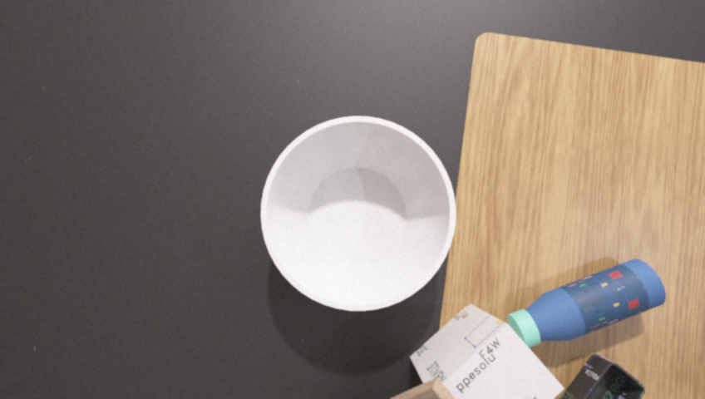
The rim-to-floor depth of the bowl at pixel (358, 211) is 6.5 cm.
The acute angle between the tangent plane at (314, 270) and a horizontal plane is 63 degrees.
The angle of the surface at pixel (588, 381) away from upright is 0 degrees.
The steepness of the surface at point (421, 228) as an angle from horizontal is 59 degrees.
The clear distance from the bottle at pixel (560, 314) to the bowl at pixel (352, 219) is 8.7 cm.
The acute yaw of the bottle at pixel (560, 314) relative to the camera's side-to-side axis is 20 degrees.
